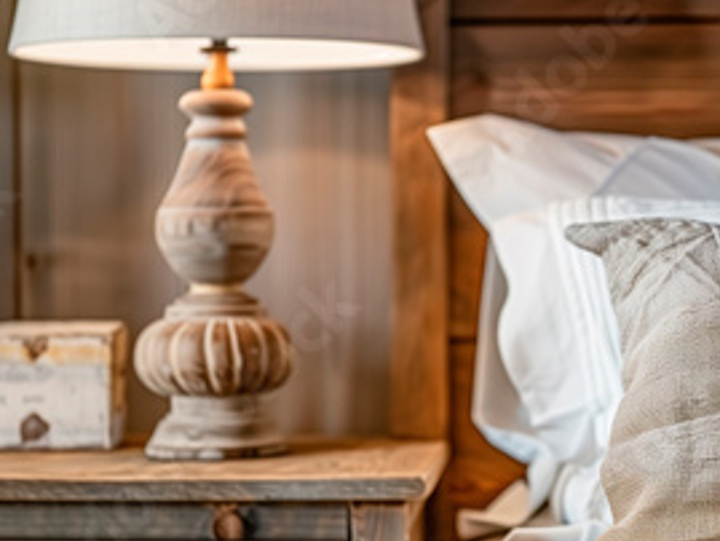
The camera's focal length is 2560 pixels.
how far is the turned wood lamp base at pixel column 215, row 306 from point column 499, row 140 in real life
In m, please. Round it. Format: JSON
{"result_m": 0.3}
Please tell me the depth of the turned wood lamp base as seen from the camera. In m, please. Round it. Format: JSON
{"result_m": 2.3}
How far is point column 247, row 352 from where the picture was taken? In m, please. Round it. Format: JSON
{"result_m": 2.2}
